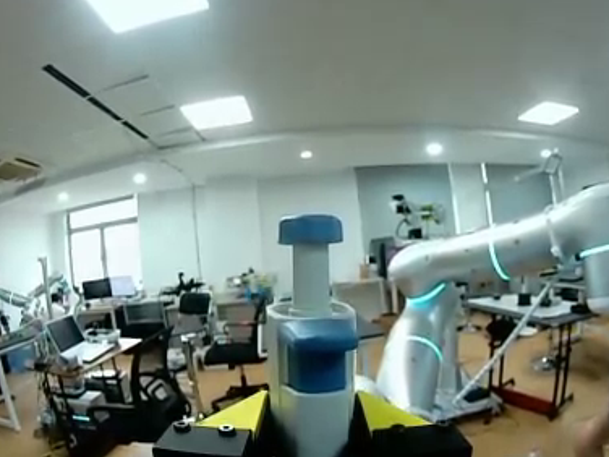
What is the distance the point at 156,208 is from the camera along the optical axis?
17.315 feet

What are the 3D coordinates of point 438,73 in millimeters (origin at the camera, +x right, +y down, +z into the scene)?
(1153, -1390, 2656)

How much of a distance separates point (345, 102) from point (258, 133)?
112.5 cm

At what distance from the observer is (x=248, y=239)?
521.9cm

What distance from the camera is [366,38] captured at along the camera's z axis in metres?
2.137

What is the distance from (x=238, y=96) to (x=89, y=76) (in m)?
1.322

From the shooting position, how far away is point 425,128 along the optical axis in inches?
156.42

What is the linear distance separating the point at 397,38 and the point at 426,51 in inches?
12.61

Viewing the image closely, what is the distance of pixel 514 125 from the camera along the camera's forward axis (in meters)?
3.815

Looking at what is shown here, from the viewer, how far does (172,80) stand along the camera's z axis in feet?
7.784

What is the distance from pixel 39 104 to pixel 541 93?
4.609 metres

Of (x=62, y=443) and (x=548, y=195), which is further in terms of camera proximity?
(x=548, y=195)

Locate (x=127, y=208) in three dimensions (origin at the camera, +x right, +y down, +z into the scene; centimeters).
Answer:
(-302.8, -41.0, 534.9)

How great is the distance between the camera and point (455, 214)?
17.965 feet

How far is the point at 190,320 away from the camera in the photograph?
269.1 cm

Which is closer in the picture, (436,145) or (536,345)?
(536,345)
